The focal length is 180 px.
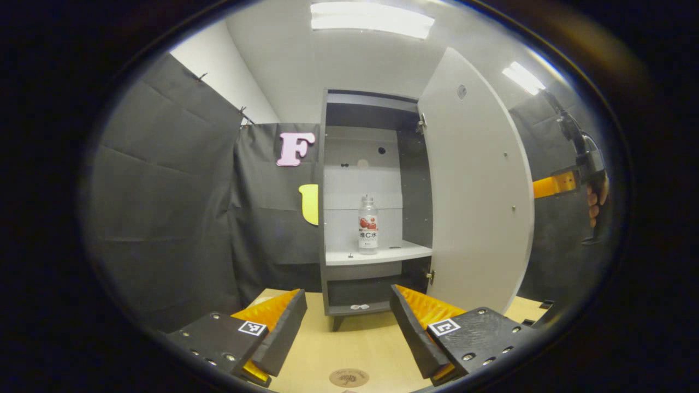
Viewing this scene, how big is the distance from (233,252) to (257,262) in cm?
18.1

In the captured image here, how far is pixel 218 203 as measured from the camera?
85.5 centimetres

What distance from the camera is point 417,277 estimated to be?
0.567 m

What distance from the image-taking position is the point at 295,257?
0.939 meters

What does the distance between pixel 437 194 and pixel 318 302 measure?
728 millimetres

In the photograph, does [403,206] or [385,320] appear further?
[403,206]

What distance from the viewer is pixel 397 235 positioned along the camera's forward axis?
761mm

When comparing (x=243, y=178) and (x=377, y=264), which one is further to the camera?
(x=243, y=178)

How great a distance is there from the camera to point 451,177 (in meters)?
0.411

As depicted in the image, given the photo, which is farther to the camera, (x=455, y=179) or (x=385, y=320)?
(x=385, y=320)

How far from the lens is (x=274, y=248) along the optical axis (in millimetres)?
935

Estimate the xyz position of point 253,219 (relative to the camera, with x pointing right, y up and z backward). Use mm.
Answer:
(-578, -147, -953)

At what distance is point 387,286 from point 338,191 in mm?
502

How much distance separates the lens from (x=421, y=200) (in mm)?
602

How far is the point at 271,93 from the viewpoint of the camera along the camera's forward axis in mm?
2147

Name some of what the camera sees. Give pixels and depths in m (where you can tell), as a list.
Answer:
- clear bottle (368, 225)
- grey cabinet (371, 103): 0.557 m
- round brown coaster (349, 377)

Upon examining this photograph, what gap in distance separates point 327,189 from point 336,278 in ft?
1.440

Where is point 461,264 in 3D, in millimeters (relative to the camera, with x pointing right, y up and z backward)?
(294, -194, -348)
